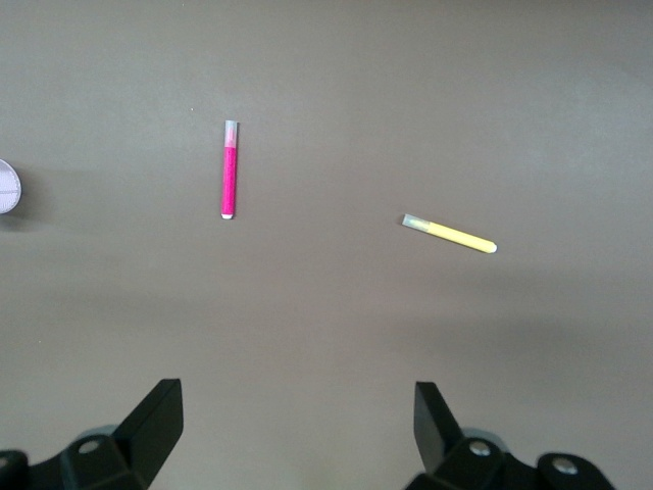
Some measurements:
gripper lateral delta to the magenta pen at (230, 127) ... Left 12 cm
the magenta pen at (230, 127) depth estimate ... 53 cm
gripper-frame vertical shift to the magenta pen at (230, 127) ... Up 18 cm
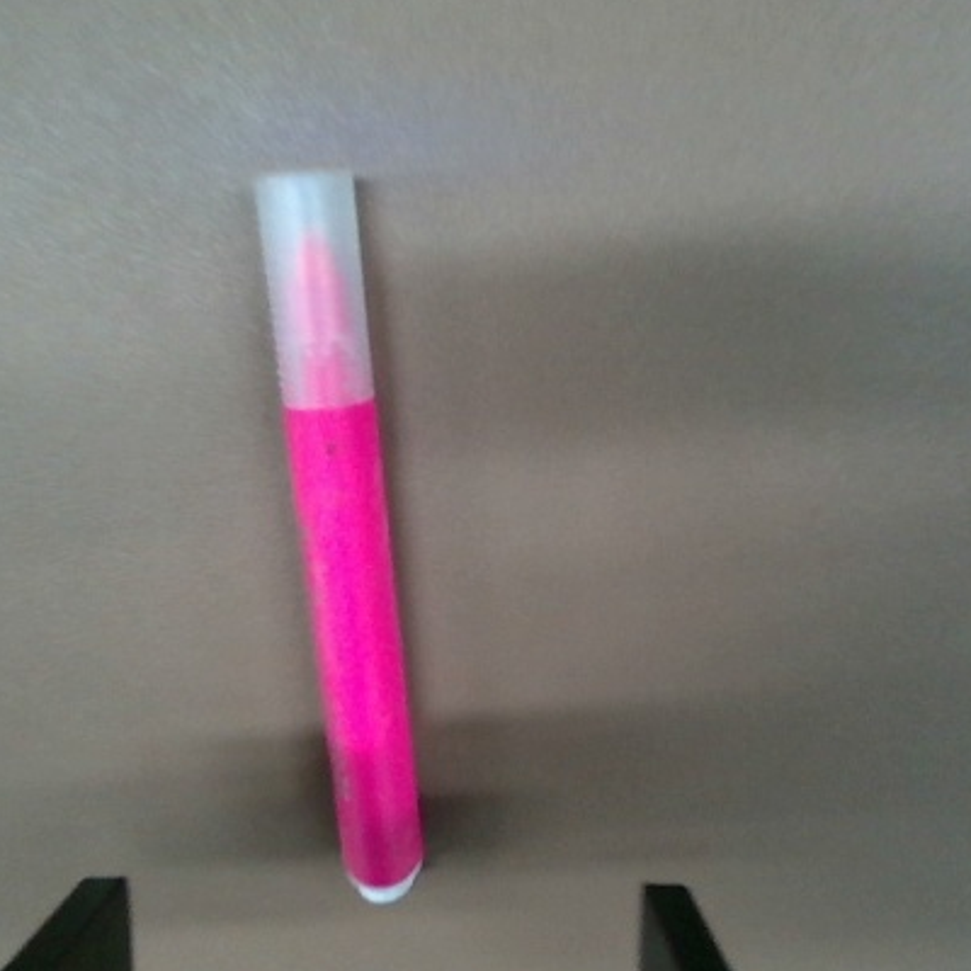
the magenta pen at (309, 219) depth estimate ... 14 cm
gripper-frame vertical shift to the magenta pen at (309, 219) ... Up 11 cm
